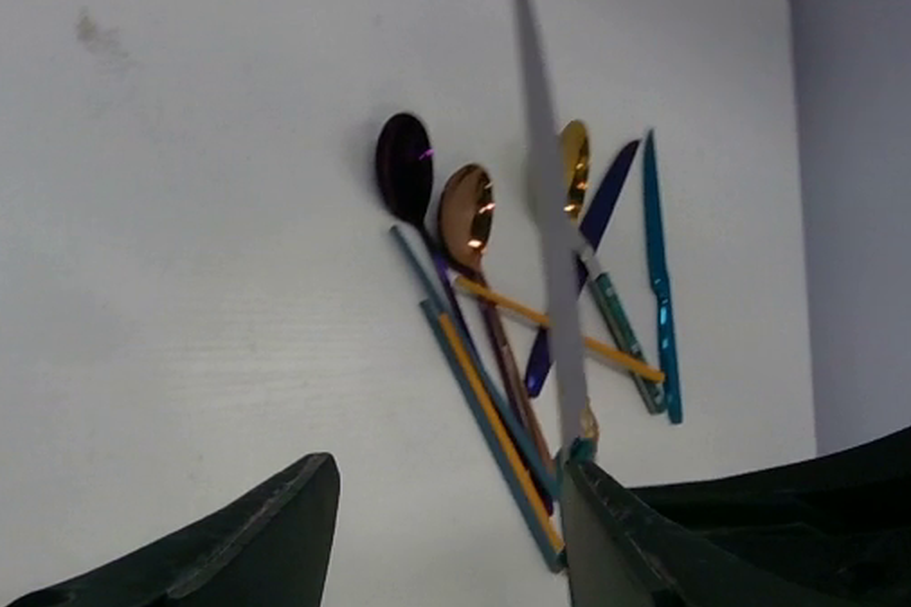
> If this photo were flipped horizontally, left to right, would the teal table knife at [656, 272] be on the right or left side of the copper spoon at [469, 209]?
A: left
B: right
A
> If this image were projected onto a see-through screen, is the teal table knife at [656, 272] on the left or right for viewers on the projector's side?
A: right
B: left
A
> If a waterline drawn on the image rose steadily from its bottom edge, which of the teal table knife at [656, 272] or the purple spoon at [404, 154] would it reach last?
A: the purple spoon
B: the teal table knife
A
